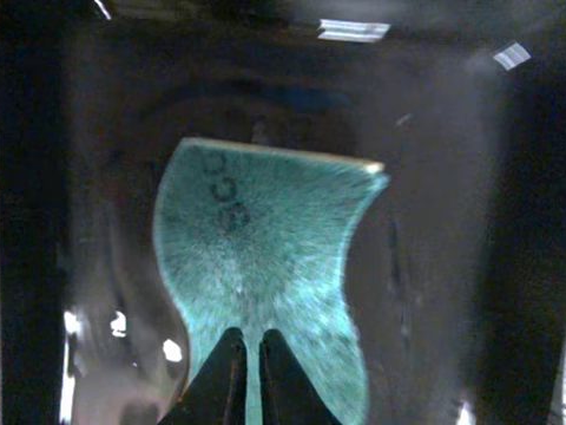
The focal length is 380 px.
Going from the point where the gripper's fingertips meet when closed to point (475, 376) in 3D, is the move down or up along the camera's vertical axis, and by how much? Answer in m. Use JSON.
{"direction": "down", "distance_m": 0.039}

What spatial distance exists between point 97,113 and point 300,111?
7.6cm

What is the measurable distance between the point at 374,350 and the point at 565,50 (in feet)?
0.42

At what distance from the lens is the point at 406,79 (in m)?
0.15

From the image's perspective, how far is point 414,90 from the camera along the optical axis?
5.92 inches

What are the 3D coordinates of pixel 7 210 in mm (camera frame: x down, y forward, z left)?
(-1, 137, 104)

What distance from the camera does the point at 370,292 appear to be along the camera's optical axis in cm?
16.1

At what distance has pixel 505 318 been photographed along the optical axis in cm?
17.2

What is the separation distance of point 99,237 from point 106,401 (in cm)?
6.9

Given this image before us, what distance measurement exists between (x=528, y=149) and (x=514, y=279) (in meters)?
0.05

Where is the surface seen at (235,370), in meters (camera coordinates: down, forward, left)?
(0.030, 0.072, 0.009)

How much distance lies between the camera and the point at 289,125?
14.5 cm

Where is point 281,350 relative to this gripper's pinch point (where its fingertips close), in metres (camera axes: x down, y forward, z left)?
(-0.005, -0.015, -0.008)

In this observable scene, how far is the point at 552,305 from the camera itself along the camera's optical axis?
16.8cm

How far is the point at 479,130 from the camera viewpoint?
158 mm

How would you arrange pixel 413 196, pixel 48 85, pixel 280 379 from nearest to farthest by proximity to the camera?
pixel 280 379 < pixel 48 85 < pixel 413 196

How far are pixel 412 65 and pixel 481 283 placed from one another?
9.6 centimetres

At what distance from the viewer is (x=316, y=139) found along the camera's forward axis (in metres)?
0.15

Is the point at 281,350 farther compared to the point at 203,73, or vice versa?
the point at 203,73

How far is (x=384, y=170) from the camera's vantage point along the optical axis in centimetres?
15.6

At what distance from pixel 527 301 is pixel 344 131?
0.11m

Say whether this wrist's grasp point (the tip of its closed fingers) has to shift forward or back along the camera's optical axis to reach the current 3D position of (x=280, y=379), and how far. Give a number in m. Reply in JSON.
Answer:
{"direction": "back", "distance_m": 0.028}

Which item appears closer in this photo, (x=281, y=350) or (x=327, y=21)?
(x=281, y=350)

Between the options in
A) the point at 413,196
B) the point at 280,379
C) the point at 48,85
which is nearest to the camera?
the point at 280,379

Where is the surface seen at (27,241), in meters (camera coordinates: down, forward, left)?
(0.011, 0.134, 0.094)

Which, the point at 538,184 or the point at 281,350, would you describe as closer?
the point at 281,350

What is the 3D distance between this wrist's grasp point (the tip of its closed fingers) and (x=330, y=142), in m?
0.09
